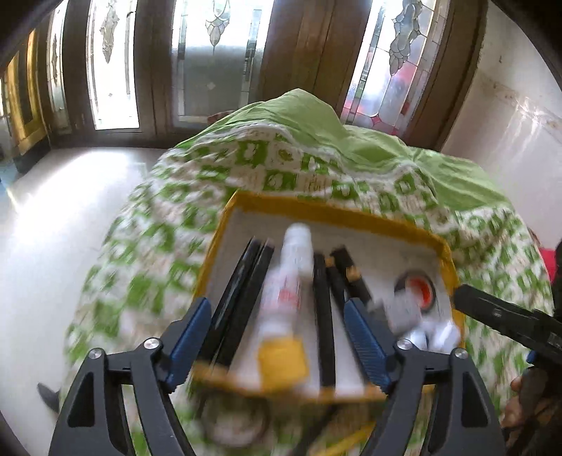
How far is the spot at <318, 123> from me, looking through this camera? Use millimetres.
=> 352mm
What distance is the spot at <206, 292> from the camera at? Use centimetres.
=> 18.0cm
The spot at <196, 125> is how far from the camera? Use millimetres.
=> 1043mm
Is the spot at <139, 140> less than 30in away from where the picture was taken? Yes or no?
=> no
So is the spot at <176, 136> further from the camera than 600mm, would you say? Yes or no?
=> yes
